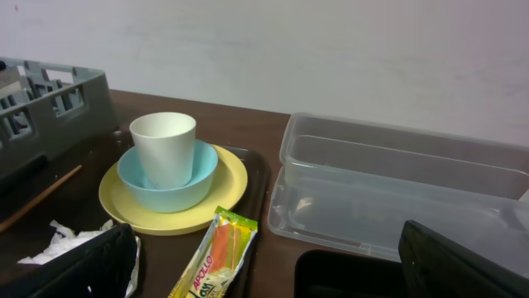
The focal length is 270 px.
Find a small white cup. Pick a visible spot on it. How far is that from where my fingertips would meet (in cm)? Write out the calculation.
Where the fingertips would meet: pixel (261, 246), depth ≈ 9.5 cm
Small white cup: pixel (164, 170), depth ≈ 31.4 cm
Forward = object depth - fingertip depth = 31.4 - 9.5 = 21.9 cm
Right of the fingertips ≈ -11.5 cm
Down from the fingertips ≈ -0.8 cm
Distance = √(forward² + right² + down²) = √(21.9² + (-11.5)² + (-0.8)²) = 24.7 cm
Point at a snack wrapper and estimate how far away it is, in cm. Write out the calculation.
Pixel: (216, 264)
Opposite edges: (197, 251), (237, 273)
Span in pixels = √((237 - 197)² + (273 - 251)²) = 46 px
Real span ≈ 4.3 cm
Depth = focal length · real span / span in pixels = 270 · 4.3 / 46 = 25.2 cm
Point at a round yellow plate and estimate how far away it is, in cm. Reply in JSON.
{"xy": [151, 223], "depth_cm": 30.2}
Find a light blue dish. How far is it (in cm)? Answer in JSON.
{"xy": [173, 199], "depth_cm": 29.7}
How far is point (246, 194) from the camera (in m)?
0.362
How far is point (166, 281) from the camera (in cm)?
24.8
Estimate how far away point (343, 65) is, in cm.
53.8
